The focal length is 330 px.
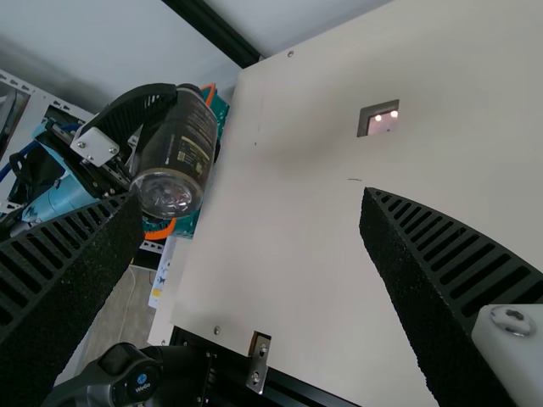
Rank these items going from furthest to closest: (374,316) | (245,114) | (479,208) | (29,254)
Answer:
(245,114)
(374,316)
(479,208)
(29,254)

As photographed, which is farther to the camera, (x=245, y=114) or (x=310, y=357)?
(x=245, y=114)

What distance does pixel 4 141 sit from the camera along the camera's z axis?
1.027m

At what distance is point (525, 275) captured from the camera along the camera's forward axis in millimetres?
71

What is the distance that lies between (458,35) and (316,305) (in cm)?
41.7

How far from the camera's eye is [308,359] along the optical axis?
44.1 centimetres

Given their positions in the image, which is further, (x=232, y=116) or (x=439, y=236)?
(x=232, y=116)

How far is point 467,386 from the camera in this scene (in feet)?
0.205

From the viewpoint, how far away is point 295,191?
0.559 m

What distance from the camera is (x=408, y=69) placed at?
48.4 centimetres

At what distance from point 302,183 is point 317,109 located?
0.139m

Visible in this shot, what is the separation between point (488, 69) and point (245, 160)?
1.412ft

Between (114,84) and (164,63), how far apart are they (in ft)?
0.940

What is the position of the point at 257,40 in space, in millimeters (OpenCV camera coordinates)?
(-34, -380, 772)

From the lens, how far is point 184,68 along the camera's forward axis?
37.22 inches

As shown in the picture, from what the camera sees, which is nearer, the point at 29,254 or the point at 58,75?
the point at 29,254

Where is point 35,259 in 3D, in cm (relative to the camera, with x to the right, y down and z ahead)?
(-5.5, 1.3, 7.7)

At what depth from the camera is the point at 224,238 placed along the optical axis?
25.36 inches

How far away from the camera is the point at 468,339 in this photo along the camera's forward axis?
6.1 centimetres

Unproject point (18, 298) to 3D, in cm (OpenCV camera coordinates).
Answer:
(-5.3, 2.0, 6.8)

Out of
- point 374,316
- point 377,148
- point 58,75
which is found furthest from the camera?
point 58,75

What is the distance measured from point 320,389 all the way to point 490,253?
411 mm

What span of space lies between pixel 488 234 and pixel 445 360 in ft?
1.110
